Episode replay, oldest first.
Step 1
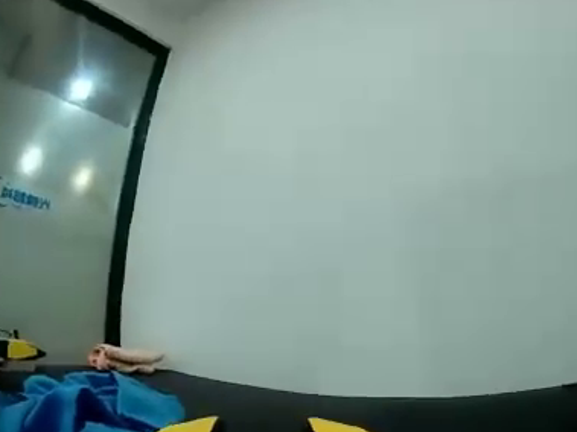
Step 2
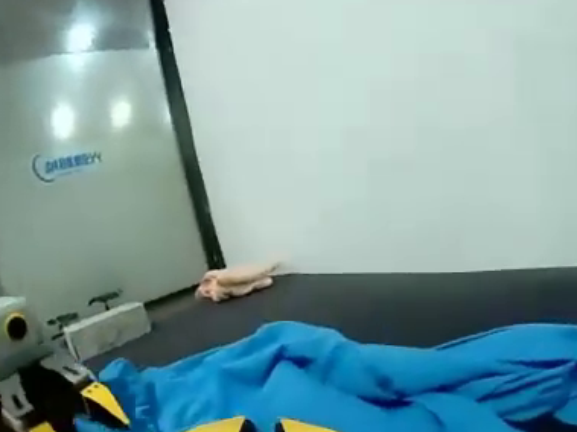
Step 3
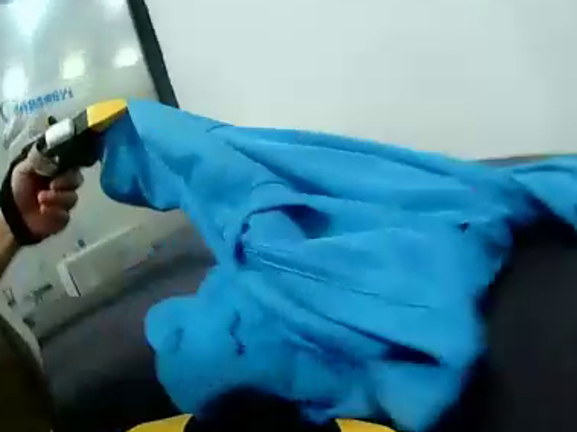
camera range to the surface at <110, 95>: 895mm
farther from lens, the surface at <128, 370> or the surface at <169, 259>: The surface at <169, 259>
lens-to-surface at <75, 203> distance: 310mm
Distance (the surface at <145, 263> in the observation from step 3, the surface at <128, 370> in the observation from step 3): 373mm
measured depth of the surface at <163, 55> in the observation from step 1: 1516mm
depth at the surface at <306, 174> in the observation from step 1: 764mm
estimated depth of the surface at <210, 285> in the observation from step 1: 831mm
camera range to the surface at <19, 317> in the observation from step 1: 747mm
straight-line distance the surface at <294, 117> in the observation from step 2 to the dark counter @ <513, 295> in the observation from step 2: 617mm
